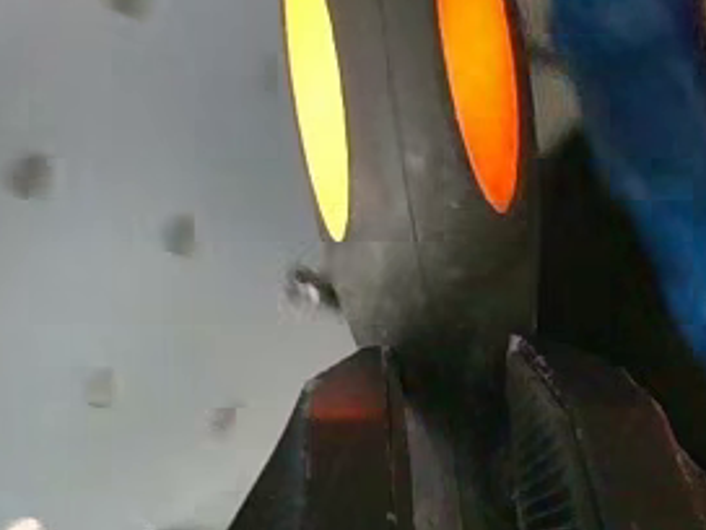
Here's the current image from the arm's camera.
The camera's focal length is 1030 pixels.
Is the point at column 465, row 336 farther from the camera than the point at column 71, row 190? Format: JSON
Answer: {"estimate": false}
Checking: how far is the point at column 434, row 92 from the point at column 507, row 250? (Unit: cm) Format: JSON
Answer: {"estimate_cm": 1.6}
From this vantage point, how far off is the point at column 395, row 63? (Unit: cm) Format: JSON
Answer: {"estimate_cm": 8.5}
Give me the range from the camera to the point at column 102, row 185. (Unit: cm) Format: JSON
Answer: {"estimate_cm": 11.9}
